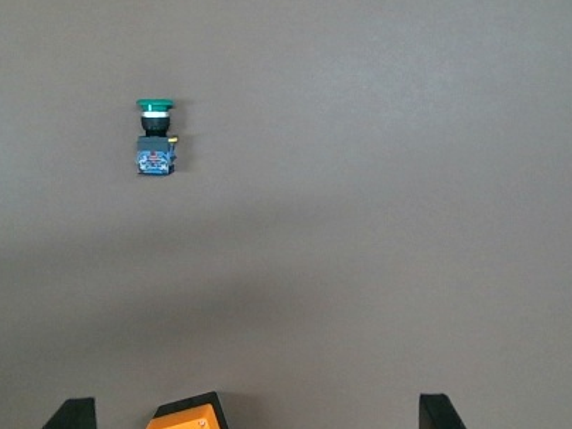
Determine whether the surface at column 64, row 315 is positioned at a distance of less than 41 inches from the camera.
Yes.

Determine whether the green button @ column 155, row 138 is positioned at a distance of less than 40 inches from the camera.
Yes.

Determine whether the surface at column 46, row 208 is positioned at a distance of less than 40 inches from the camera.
Yes.

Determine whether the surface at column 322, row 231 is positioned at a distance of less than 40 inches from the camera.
Yes.

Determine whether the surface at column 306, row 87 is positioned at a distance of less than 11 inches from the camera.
No.

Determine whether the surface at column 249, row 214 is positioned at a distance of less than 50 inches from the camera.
Yes.

